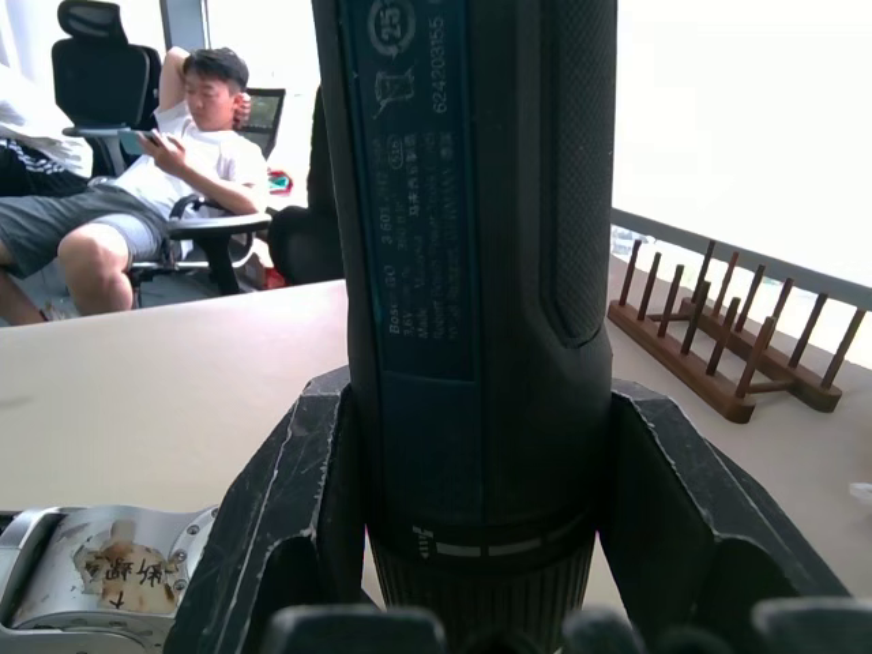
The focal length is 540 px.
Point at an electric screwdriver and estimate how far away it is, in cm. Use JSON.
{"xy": [470, 108], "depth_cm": 5.7}
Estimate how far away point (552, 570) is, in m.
0.077
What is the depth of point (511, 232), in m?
0.060
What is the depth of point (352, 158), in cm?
6.3
